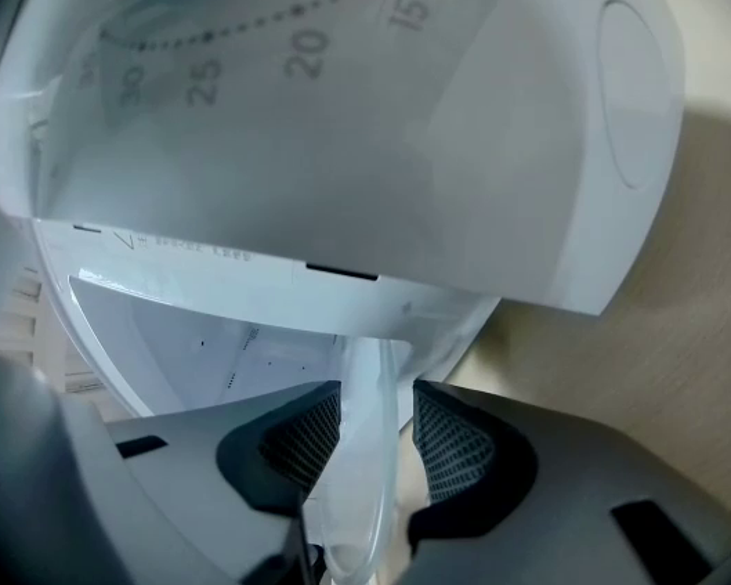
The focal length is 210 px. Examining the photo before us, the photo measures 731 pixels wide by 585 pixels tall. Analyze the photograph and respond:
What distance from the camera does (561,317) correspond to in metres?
0.072

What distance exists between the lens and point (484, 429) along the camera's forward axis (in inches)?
2.19

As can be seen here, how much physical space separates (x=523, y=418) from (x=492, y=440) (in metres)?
0.015

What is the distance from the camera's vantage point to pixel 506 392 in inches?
3.72

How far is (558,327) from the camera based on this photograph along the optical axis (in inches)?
2.87

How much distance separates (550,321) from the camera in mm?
78

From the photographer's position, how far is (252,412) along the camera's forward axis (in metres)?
0.064

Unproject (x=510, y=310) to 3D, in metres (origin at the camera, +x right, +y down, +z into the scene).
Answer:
(0.081, 0.011, 0.102)

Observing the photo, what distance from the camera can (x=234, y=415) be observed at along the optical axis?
6.1 cm

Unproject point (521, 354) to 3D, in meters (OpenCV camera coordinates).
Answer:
(0.081, 0.033, 0.090)

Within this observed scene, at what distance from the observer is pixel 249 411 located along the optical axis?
6.5cm

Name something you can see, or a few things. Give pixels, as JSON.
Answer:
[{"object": "dial panel", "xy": [351, 111]}]
